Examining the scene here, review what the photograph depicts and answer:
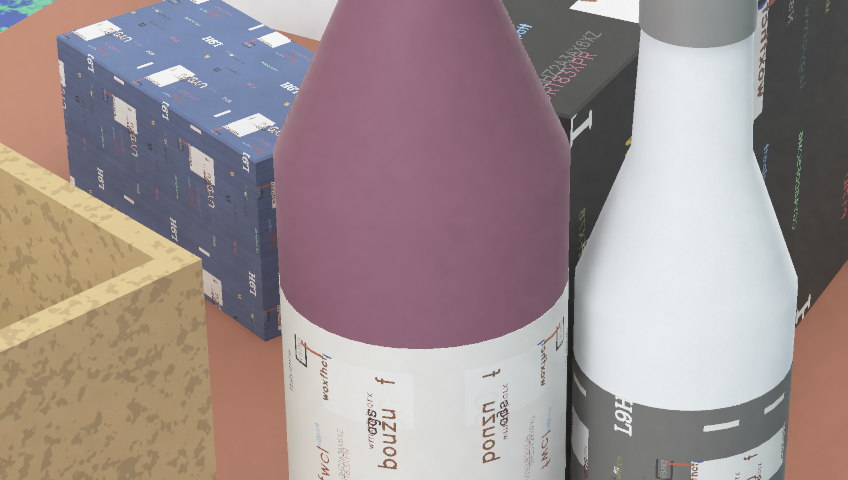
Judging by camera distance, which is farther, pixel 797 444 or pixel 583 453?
pixel 797 444

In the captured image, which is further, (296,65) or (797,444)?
(296,65)

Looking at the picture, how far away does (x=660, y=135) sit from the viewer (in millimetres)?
639

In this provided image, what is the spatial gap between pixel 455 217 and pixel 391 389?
2.06 inches

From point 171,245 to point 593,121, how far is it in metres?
0.13

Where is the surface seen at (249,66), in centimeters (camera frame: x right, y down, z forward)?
(-6.5, -6.5, 93.0)

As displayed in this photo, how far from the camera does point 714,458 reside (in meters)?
0.67

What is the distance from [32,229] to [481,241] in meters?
0.13

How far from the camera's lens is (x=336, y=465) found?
0.65 meters

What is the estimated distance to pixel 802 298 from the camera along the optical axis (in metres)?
0.91

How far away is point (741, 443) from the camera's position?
67.0 centimetres

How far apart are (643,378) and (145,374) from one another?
0.13 metres

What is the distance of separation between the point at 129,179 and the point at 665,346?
34.7cm

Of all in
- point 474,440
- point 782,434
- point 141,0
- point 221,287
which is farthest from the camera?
point 141,0

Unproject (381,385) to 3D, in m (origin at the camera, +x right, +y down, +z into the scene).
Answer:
(-0.011, 0.037, 0.631)

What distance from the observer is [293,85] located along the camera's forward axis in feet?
3.01

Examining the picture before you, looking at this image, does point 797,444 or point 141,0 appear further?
point 141,0

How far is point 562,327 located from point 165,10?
368 mm

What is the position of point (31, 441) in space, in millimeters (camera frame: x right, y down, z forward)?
(-95, 49, 606)

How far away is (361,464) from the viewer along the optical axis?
64.6 cm

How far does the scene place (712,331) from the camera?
25.54 inches

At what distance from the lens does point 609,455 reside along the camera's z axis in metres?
0.68

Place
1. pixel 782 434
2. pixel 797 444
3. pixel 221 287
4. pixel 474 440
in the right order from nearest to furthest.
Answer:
1. pixel 474 440
2. pixel 782 434
3. pixel 797 444
4. pixel 221 287
